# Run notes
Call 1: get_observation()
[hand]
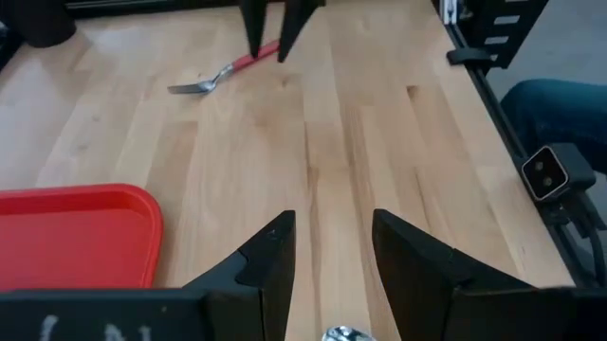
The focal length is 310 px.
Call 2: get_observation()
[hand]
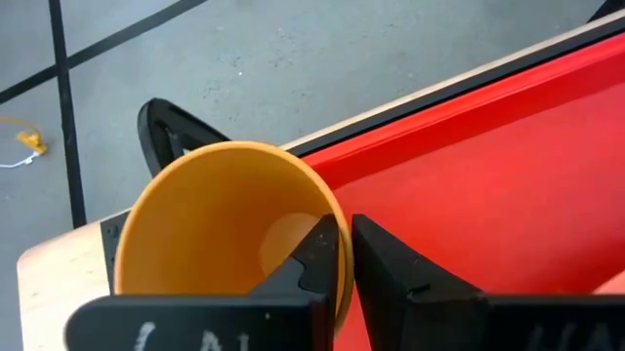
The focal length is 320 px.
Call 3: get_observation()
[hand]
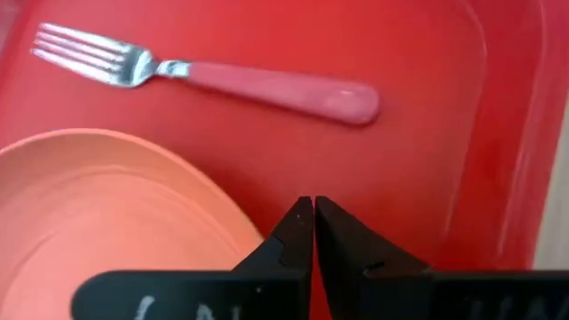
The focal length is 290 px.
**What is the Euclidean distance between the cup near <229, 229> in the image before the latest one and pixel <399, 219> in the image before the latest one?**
99 millimeters

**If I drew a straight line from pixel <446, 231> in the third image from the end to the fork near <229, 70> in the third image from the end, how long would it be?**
357 millimeters

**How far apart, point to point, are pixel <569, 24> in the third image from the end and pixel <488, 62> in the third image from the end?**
1782 millimeters

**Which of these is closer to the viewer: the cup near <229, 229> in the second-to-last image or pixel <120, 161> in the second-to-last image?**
The cup near <229, 229> in the second-to-last image

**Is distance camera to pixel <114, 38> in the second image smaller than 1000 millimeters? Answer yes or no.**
No

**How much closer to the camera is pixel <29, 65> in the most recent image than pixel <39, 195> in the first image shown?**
119 millimeters

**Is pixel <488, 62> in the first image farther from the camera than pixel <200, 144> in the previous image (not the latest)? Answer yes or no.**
Yes

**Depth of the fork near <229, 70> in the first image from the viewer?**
448 millimeters

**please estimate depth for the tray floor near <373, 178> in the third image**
124 millimeters

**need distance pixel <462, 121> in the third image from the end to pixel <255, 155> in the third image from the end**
254 millimeters

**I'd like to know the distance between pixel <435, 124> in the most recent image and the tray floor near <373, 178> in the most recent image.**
34 millimeters

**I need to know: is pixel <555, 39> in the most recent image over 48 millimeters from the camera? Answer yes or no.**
Yes

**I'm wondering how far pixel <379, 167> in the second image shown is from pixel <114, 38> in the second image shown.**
1672 millimeters

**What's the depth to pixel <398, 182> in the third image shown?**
121 millimeters

